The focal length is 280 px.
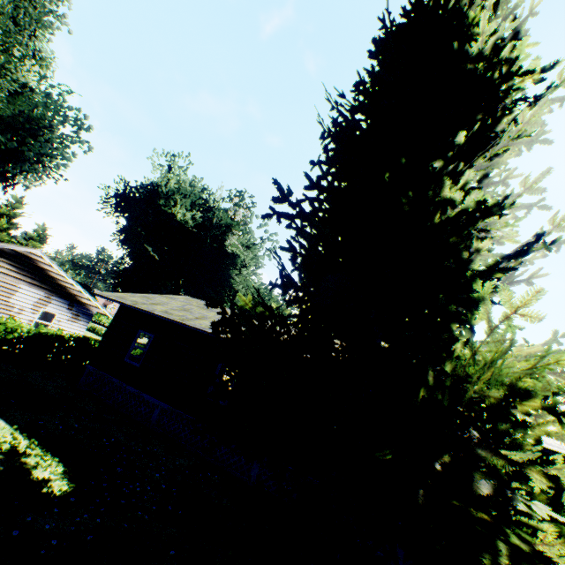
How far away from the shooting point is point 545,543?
12.2 feet

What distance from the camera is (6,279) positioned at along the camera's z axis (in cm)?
1648

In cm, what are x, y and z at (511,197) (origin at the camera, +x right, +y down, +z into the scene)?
(506, -188, 623)

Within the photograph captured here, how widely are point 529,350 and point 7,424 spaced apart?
13.4 meters

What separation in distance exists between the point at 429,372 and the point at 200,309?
14038 mm

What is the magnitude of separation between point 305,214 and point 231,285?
22.8 metres

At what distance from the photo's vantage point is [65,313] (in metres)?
19.2

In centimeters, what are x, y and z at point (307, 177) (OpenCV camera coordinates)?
(80, -336, 901)

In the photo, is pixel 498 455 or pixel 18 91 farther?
pixel 18 91

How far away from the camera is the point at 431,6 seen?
336 inches

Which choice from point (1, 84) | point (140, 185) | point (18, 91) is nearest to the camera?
point (1, 84)

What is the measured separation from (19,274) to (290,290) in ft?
60.3

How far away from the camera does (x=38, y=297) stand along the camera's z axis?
17.8 meters

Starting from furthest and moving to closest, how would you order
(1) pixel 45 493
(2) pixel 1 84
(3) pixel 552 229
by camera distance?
1. (2) pixel 1 84
2. (3) pixel 552 229
3. (1) pixel 45 493

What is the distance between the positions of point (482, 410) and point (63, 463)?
31.3ft

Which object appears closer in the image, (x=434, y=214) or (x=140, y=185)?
(x=434, y=214)

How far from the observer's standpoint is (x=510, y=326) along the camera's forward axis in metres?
3.70

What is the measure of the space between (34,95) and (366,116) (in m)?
23.9

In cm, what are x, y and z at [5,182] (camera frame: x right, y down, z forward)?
(-2249, -814, 2295)

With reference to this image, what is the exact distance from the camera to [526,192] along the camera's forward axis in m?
6.14

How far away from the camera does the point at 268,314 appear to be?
29.1 ft

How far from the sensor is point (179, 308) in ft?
49.8

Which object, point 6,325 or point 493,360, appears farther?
point 6,325
